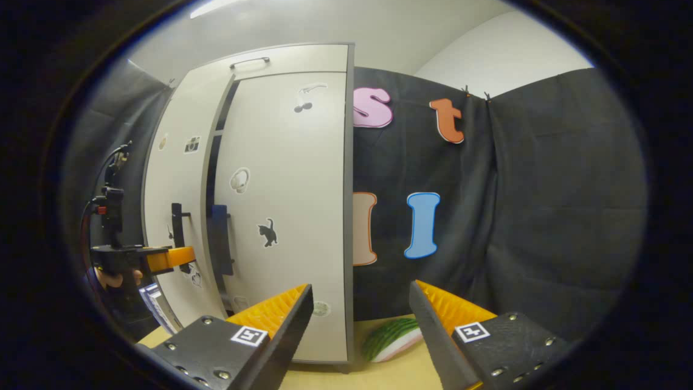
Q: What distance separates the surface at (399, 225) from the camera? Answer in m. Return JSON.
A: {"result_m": 0.715}
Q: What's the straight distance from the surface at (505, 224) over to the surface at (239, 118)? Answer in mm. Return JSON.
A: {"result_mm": 1017}
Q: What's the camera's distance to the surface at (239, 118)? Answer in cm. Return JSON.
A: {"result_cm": 34.2}
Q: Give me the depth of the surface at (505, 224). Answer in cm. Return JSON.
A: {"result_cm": 63.5}
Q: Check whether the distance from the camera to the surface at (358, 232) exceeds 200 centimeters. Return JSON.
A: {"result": false}
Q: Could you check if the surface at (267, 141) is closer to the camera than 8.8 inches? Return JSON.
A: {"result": false}
